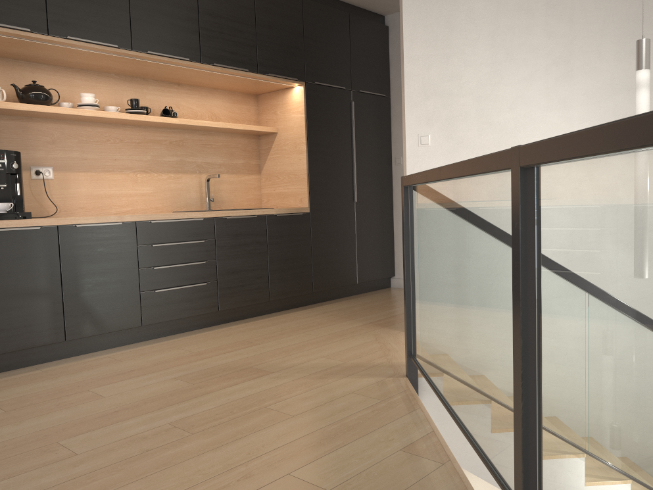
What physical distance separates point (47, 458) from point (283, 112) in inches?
141

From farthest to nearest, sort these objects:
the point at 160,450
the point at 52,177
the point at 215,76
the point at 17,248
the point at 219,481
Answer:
the point at 215,76 > the point at 52,177 > the point at 17,248 > the point at 160,450 > the point at 219,481

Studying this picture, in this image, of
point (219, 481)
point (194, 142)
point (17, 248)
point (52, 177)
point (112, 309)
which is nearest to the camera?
point (219, 481)

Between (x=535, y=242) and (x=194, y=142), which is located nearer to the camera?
(x=535, y=242)

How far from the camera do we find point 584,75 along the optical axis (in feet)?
12.5

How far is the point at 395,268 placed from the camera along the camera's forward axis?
5.91 metres

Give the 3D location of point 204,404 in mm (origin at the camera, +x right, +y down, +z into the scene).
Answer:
(-551, 717, 2630)

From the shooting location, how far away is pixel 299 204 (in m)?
5.03

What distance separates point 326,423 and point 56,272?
2.00 metres

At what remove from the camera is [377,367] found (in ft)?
10.2

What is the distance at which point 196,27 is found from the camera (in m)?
4.10

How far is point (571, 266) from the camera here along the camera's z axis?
1.12 m

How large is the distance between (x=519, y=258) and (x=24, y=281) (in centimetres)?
292

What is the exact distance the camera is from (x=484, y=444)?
68.0 inches

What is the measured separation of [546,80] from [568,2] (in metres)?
0.52

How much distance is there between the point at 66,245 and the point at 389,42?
12.2ft

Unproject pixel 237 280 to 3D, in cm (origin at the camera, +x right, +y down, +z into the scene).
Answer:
(-68, 27, 442)

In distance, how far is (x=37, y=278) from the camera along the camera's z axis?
3355mm

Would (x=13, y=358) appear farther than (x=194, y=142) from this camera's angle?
No

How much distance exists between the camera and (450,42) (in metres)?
3.76

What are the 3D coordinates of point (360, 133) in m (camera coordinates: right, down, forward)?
(0.31, -1.04, 5.44)

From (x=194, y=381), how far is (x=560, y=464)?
213 cm

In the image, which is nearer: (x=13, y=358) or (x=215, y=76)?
(x=13, y=358)
